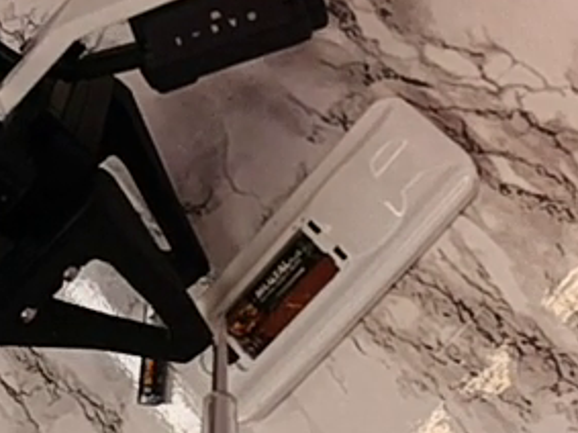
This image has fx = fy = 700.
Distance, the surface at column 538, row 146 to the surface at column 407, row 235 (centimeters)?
approximately 6.0 cm
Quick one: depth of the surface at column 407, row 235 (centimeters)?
approximately 24.0 cm
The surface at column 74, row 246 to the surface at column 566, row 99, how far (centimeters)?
approximately 18.0 cm
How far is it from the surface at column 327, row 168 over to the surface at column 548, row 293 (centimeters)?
approximately 9.1 cm
